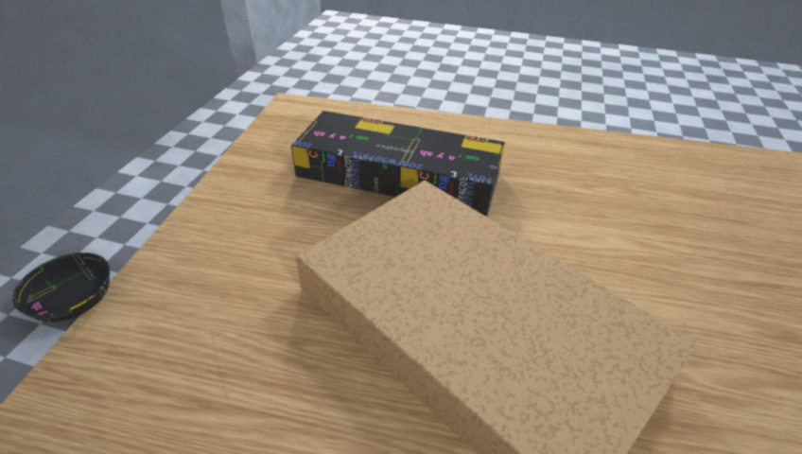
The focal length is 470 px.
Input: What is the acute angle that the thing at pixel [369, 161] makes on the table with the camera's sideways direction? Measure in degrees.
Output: approximately 17°
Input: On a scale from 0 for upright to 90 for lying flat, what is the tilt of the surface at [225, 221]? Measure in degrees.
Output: approximately 90°
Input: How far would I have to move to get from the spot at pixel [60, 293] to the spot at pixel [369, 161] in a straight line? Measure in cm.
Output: approximately 23.8 cm
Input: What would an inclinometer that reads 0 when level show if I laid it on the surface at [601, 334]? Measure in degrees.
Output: approximately 0°
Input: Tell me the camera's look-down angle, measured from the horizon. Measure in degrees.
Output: approximately 42°
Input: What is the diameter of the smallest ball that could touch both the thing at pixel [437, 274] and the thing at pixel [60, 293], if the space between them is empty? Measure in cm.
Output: approximately 12.8 cm
